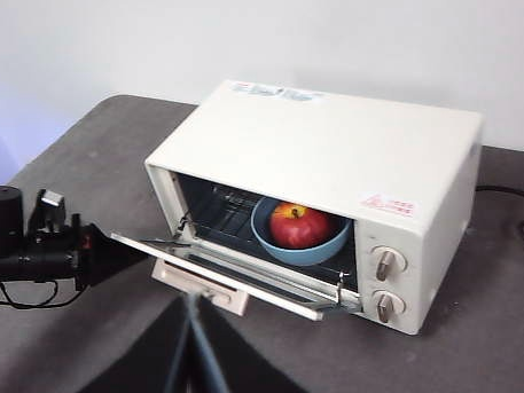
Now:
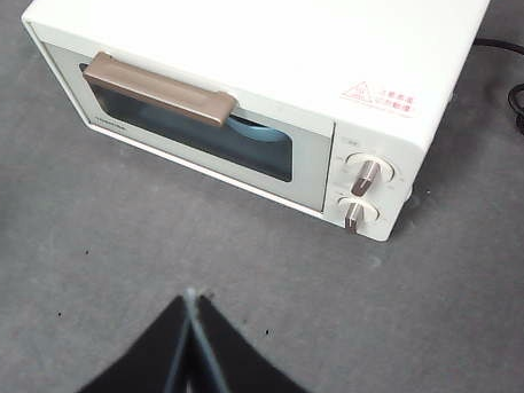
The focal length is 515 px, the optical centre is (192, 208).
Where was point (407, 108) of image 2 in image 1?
[408, 211]
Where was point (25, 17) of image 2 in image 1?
[148, 161]
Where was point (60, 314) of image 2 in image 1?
hidden
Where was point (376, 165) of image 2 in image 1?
[391, 254]
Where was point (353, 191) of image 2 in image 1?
[377, 277]
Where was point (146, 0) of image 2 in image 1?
[228, 150]
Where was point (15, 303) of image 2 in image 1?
hidden
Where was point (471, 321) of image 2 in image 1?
out of view
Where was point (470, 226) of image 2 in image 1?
[494, 330]
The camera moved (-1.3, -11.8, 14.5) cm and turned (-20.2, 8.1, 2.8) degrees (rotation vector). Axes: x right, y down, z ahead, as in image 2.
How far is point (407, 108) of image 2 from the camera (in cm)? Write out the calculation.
Match in image 1: (408, 211)
Lens distortion: small
Without the rotation = (408, 211) rotated by (20.2, -8.1, -2.8) degrees = (332, 17)
Parallax in y = 17 - 108 = -91 px
Pixels from centre = 17 - 208 = -191 px
Depth = (focal length * move down - pixels from centre * move ahead) / parallax = (515 * (-11.8) - (-191) * 14.5) / (-91) = (-6077 - (-2769.5)) / (-91) = -3307.5 / (-91) = 36.3 cm
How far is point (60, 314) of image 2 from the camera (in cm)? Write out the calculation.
Match in image 1: hidden, so can't triangulate
Depth by eye: about 54.7 cm
